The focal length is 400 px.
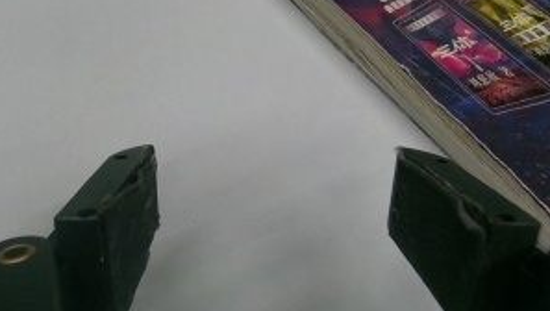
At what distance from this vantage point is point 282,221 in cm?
12.7

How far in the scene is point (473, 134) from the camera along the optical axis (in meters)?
0.151

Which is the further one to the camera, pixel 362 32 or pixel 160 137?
pixel 362 32

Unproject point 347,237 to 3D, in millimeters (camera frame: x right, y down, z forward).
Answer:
(22, 26, 128)

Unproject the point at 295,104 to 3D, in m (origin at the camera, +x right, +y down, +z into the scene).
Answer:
(0.007, -0.019, 0.155)

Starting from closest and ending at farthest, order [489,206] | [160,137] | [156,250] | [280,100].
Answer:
[489,206]
[156,250]
[160,137]
[280,100]

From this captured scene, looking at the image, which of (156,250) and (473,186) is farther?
(156,250)

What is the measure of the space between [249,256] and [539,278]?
0.233ft

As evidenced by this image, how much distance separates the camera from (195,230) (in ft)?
0.389

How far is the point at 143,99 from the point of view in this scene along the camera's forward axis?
5.57 inches

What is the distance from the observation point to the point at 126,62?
0.492ft

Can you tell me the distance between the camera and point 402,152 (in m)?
0.097

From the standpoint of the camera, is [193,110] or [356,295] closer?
[356,295]

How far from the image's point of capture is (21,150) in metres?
0.121

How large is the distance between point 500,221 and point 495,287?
1.2cm

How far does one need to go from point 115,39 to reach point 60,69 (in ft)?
0.084

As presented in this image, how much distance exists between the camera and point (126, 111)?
13.7 cm

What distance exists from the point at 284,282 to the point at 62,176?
75 millimetres

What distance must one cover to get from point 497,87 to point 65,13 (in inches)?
7.06

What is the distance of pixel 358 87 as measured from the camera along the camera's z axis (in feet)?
0.547

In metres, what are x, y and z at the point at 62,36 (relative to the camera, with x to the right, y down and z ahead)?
(-0.085, -0.047, 0.151)

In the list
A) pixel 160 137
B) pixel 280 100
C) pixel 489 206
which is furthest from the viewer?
pixel 280 100

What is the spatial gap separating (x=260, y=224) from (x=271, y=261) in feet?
0.039
